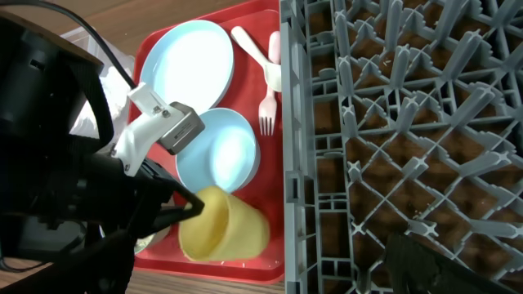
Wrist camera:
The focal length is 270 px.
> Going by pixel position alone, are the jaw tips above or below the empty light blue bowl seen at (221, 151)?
In the 2D image, the jaw tips are below the empty light blue bowl seen at (221, 151).
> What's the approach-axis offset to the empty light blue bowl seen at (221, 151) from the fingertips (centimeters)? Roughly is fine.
Roughly 28 cm.
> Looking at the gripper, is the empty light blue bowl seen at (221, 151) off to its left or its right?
Hmm, left.
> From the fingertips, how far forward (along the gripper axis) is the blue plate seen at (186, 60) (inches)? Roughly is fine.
I'd say 16 in.
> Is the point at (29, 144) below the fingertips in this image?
No.
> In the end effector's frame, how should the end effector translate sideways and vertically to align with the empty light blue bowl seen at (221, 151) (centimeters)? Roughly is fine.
Move the gripper 6 cm to the left and 10 cm down.
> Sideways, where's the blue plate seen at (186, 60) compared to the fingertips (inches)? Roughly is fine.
Approximately 5 in to the left.
